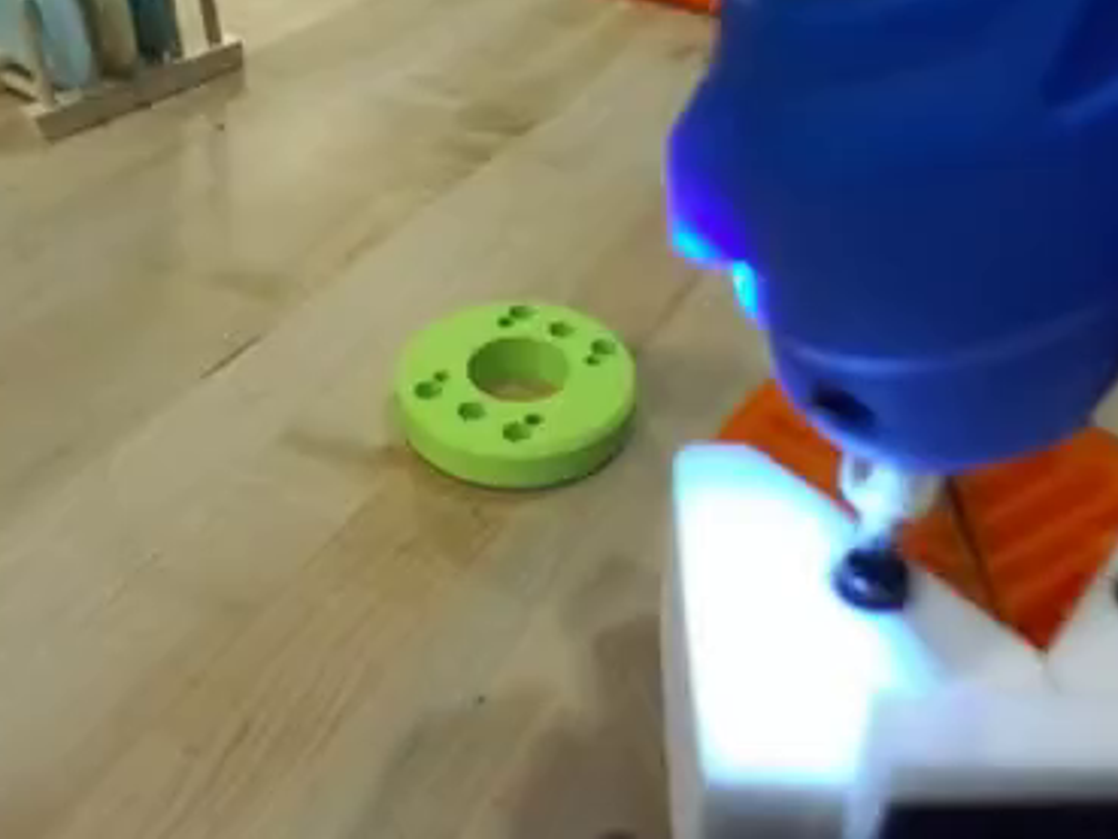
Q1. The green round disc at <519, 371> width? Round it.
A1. About 9 cm.

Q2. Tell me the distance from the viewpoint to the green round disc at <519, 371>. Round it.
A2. It's 43 cm away.

